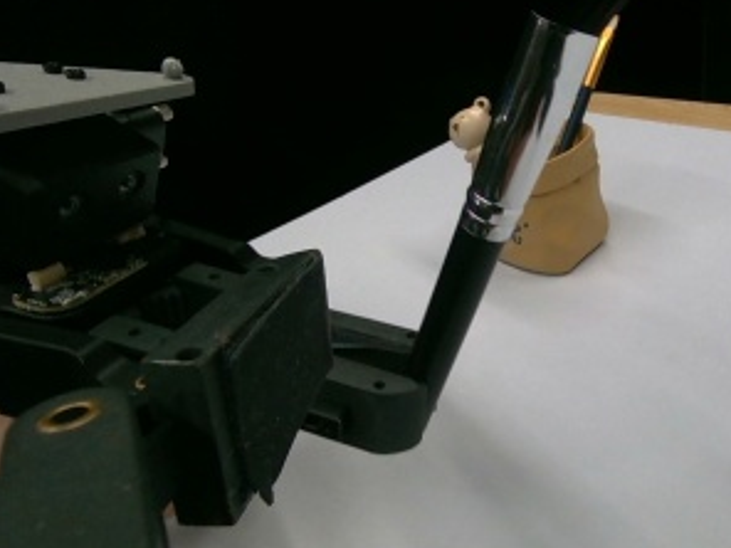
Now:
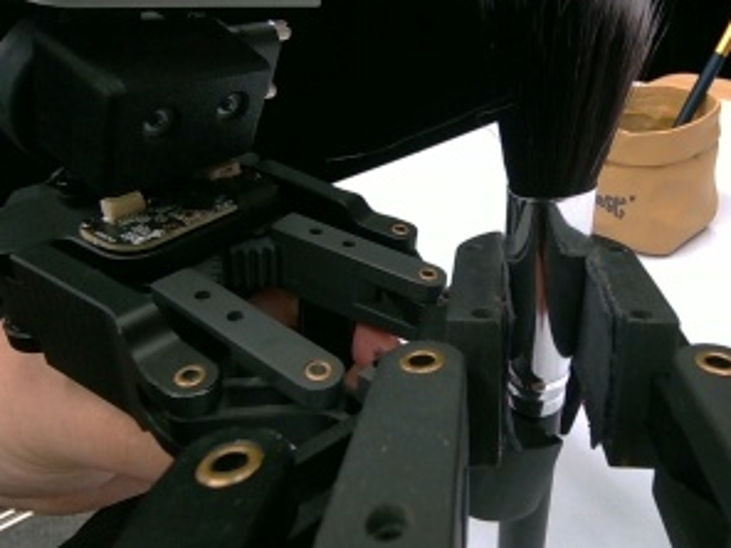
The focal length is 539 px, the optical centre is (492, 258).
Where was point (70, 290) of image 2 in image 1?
moved
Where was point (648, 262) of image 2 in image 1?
[546, 281]
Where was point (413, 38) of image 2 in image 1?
[335, 80]
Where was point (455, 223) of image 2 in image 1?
[375, 263]
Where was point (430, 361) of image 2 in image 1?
on the gripper
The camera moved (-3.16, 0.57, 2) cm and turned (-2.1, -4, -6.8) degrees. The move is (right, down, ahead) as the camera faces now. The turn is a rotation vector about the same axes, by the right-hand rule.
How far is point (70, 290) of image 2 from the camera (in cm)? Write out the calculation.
In image 1: it moved, so can't triangulate
Estimated depth ≈ 10.8 cm
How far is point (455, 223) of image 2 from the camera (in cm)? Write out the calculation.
In image 1: (375, 263)
Lens distortion: small
Corrected for the turn = (375, 263) rotated by (2.1, 4, 6.8) degrees = (415, 232)
Parallax in x = 415 - 455 = -40 px
Pixels from centre = 415 - 492 = -77 px
Depth = (focal length * move right - pixels from centre * move ahead) / parallax = (539 * (-3.16) - (-77) * 2) / (-40) = (-1703.24 - (-154)) / (-40) = -1549.24 / (-40) = 38.7 cm
